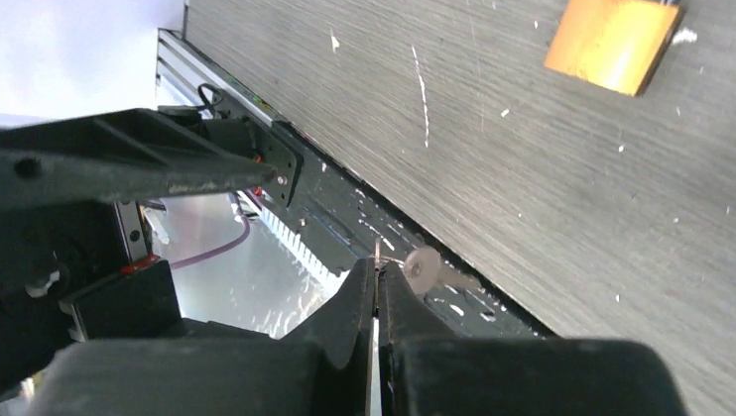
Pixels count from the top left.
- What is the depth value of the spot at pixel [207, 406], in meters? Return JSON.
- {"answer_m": 0.031}
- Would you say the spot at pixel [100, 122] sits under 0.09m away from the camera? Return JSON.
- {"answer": false}
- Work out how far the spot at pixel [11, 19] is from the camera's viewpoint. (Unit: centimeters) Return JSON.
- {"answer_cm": 57.0}
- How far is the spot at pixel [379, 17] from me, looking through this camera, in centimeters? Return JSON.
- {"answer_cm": 36.1}
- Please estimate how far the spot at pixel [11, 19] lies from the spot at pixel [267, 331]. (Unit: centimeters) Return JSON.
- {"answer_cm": 52.3}
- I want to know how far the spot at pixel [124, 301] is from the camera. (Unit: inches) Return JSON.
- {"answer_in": 8.2}
